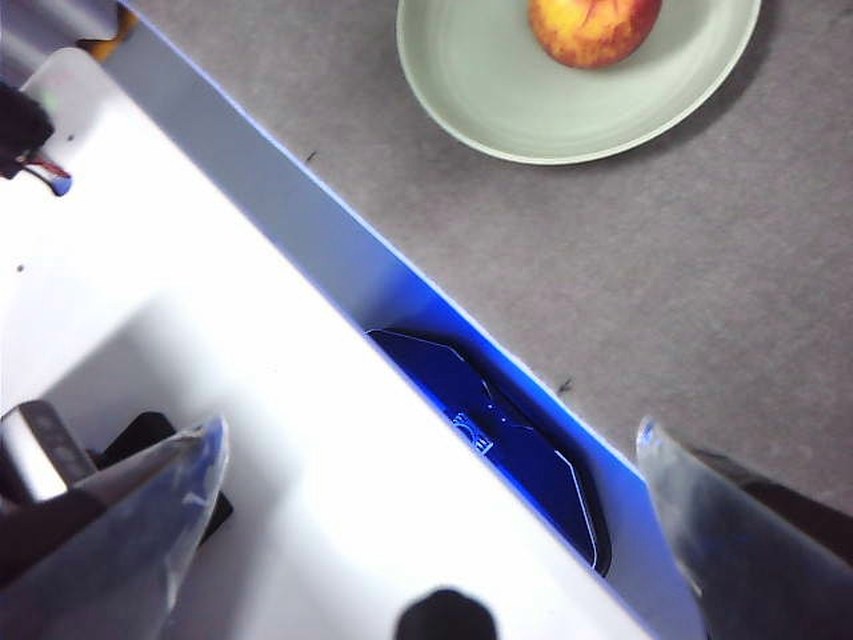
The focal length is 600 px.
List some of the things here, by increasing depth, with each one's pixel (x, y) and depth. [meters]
- red yellow apple: [577, 34]; 0.305 m
- light green plate: [477, 68]; 0.370 m
- black plastic object: [149, 428]; 0.381 m
- black plastic object: [24, 126]; 0.435 m

